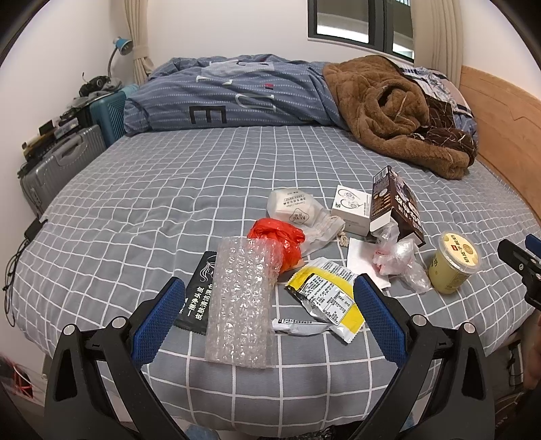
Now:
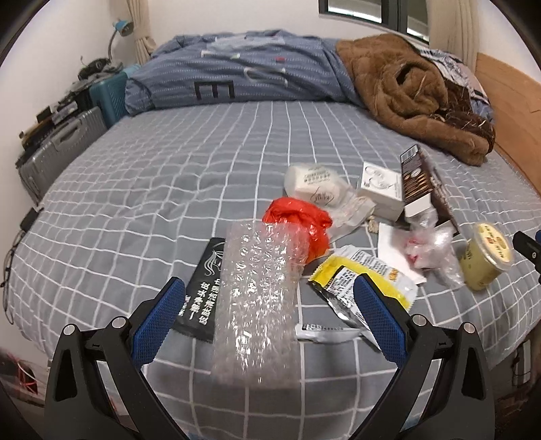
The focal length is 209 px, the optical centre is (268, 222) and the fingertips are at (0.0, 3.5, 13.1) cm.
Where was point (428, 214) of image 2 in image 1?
[389, 228]
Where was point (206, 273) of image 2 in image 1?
[201, 280]
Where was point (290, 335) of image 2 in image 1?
[267, 325]
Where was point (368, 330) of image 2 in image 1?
[335, 325]
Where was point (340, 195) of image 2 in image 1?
[315, 215]
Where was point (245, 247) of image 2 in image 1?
[232, 257]
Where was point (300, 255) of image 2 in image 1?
[275, 263]
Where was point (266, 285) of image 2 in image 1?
[248, 285]
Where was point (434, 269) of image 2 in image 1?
[400, 276]
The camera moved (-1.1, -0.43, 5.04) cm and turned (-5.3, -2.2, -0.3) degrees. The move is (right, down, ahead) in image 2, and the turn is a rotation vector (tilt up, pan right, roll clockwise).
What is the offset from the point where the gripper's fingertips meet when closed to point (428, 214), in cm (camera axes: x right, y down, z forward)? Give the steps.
Same point in image 1: (389, 228)
Lens distortion: too large to triangulate
Depth ≈ 17.9 cm
Right of the camera ≈ 17.6 cm
Down from the camera ≈ -0.9 cm
From the fingertips = (right, down, depth) - fingertips = (17.6, -0.9, 17.9) - (0.0, 3.5, 13.1) = (17.6, -4.4, 4.8) cm
Between the fingers? no
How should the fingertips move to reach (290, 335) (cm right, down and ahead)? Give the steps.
Same point in image 1: (267, 325)
Lens distortion: large, but it has little effect on this depth
Corrected for the turn = (267, 325) rotated by (5.3, 2.2, 0.3) degrees = (274, 302)
Disparity in y = 302 - 335 = -33 px
Pixels from centre = 302 - 222 = 80 px
Depth = (focal length · move down - pixels from centre · move ahead) / disparity = (209 · (-0.43) - 80 · 5.04) / (-33) = (-89.87 - 403.2) / (-33) = -493.07 / (-33) = 14.9 cm
Right of the camera ≈ 1.7 cm
Down from the camera ≈ 9.1 cm
From the fingertips = (right, down, depth) - fingertips = (1.7, 9.1, 14.9) - (0.0, 3.5, 13.1) = (1.7, 5.6, 1.8) cm
Between the fingers? no
